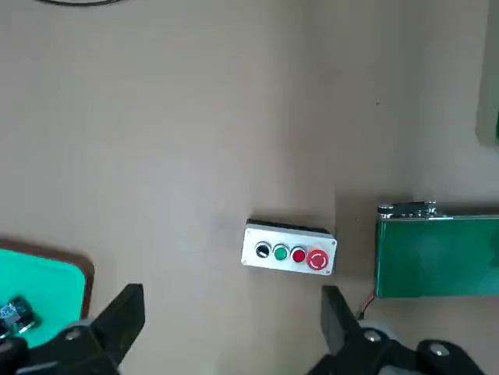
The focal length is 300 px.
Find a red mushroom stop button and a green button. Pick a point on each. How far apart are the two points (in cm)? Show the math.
Red mushroom stop button: at (317, 259), depth ≈ 54.0 cm
Green button: at (279, 253), depth ≈ 54.8 cm
Difference across the image ≈ 6.8 cm
Depth difference = 54.8 - 54.0 = 0.8 cm
Straight-line distance = √(difference across the image² + depth difference²) = √(6.8² + 0.8²) = 6.8 cm
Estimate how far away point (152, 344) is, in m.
0.660
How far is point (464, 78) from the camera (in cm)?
57.3
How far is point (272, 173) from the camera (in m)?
0.601
